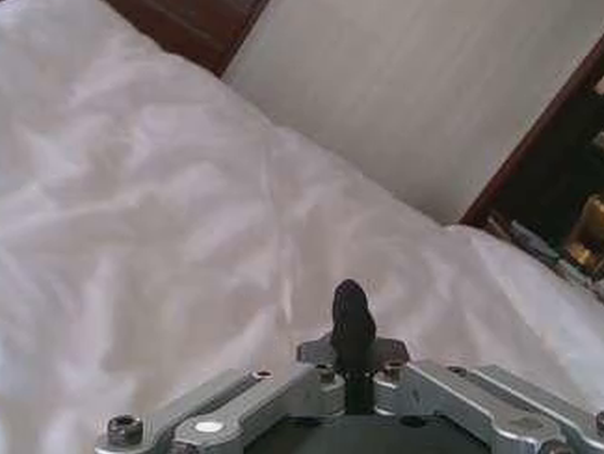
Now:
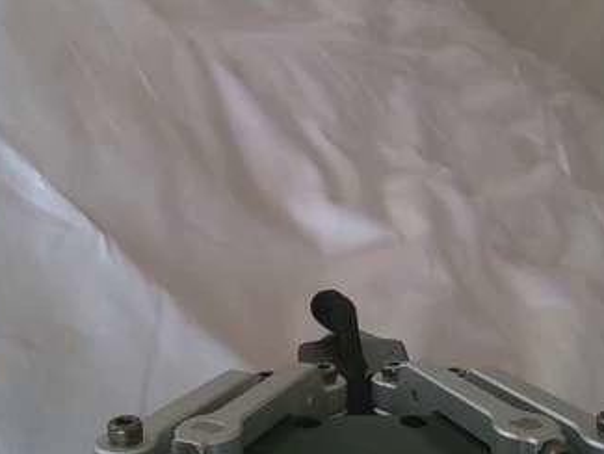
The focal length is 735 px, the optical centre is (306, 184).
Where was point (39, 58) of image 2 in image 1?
out of view
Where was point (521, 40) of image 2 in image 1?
[307, 88]
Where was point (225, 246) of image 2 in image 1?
out of view
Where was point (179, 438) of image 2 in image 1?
moved
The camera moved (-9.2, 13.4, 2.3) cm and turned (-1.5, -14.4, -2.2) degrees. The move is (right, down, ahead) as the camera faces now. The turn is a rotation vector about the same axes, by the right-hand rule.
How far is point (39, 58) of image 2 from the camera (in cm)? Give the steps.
In image 1: out of view, so can't triangulate
Depth: about 27.2 cm
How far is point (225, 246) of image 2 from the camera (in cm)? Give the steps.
In image 1: out of view, so can't triangulate
Depth: about 28.5 cm
